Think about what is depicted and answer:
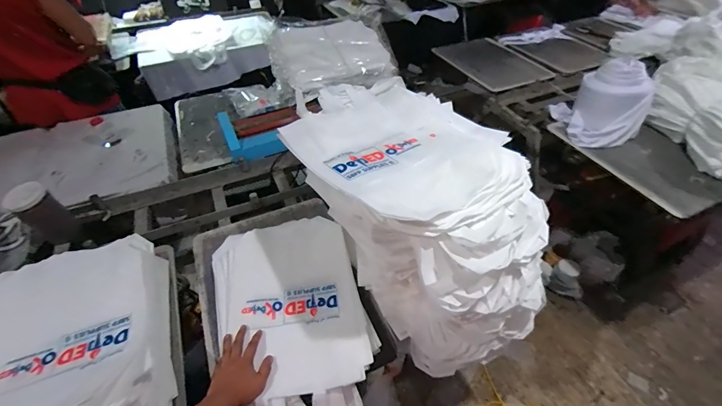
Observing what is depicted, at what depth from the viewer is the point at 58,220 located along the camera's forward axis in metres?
1.003

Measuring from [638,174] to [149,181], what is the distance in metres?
1.701

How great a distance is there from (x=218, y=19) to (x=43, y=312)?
2152mm

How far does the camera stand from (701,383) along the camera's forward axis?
1.522 meters

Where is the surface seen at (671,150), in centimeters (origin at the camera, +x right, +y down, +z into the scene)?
(118.0, -19.8, 129.1)

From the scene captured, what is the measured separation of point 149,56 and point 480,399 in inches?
94.08

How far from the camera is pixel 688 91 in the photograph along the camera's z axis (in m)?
1.259

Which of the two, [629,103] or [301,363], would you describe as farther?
[629,103]

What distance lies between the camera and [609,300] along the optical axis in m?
1.716

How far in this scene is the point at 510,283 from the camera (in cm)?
57.6

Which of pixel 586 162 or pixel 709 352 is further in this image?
pixel 586 162

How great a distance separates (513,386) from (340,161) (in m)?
1.402

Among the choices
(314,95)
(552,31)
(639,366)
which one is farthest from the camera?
(552,31)

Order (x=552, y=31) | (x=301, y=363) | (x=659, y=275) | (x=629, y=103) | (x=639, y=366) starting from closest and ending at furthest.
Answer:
(x=301, y=363) → (x=629, y=103) → (x=639, y=366) → (x=659, y=275) → (x=552, y=31)

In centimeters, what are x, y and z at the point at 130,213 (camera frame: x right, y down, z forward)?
(-73.5, 3.3, 108.3)

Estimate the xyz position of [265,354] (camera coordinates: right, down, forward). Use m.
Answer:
(-0.204, 0.323, 0.724)

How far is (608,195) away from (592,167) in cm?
47.2

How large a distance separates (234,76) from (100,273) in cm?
172.4

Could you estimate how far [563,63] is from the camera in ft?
6.491

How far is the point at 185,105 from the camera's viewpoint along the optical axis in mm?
1528

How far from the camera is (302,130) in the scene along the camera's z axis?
0.778 m

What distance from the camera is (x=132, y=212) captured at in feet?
3.570

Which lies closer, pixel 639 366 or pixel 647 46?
pixel 639 366
